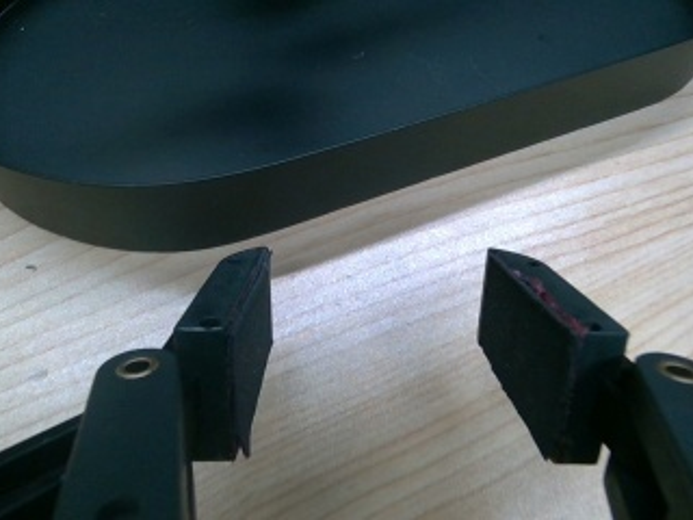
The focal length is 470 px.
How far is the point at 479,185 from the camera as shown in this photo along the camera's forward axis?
0.149 metres

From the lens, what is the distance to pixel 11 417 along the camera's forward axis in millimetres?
105

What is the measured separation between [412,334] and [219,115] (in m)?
0.093

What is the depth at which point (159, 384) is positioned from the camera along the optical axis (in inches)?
2.42

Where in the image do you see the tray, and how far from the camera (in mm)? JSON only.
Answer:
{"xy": [306, 183], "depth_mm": 120}

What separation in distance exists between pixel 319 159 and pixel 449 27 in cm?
10.6

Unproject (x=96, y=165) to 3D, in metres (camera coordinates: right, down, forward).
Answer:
(-0.076, -0.029, 0.140)

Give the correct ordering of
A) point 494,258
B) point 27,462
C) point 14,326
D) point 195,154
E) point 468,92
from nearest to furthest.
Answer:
point 27,462 < point 494,258 < point 14,326 < point 195,154 < point 468,92

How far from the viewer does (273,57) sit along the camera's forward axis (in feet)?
0.549

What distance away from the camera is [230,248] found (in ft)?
0.431

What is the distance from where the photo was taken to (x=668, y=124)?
0.554 ft

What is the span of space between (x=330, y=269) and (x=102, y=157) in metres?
0.079

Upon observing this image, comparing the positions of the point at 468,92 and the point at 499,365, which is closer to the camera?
the point at 499,365

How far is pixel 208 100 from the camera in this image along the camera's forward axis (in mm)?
155

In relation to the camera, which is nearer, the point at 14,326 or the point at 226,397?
the point at 226,397

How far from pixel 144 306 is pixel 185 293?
11 mm

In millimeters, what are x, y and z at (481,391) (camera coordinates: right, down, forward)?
(33, 32, 117)

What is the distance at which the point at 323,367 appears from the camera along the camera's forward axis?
11.7cm
